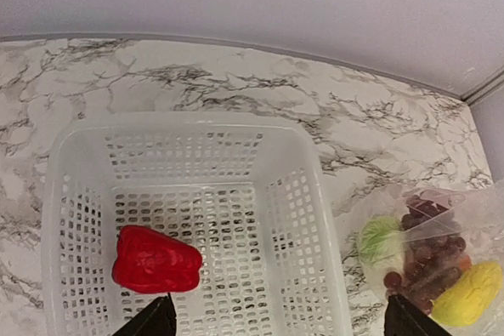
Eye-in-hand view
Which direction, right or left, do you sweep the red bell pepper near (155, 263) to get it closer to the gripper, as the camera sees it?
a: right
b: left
a

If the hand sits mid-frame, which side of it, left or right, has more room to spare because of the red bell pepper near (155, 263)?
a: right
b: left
a

